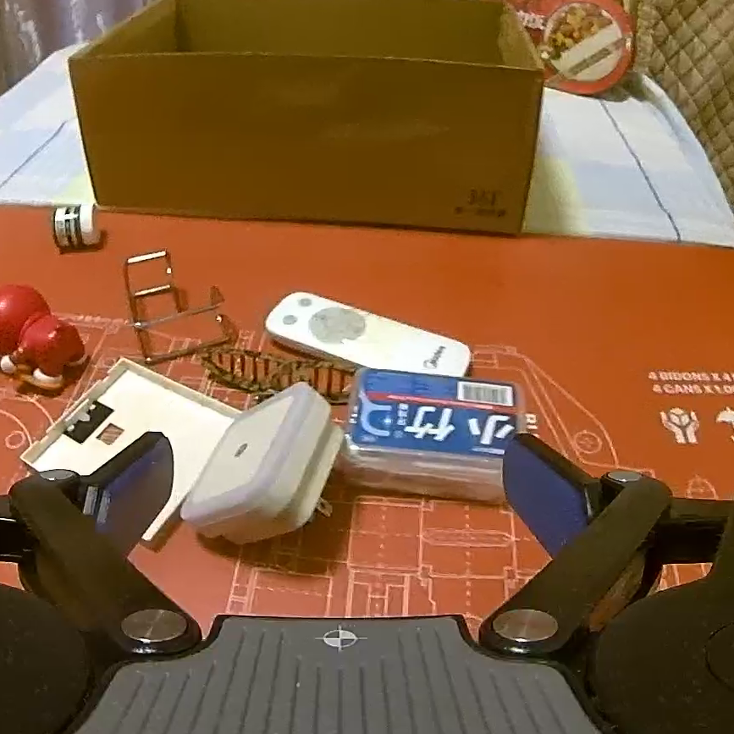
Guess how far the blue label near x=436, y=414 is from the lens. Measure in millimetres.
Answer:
approx. 282 millimetres
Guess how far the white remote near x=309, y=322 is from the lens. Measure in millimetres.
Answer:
approx. 357 millimetres
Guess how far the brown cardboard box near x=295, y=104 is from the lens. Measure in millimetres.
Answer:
approx. 406 millimetres
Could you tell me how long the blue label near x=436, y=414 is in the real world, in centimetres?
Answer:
approx. 7.7 centimetres
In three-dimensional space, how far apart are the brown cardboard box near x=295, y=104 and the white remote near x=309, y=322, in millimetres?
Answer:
approx. 150 millimetres
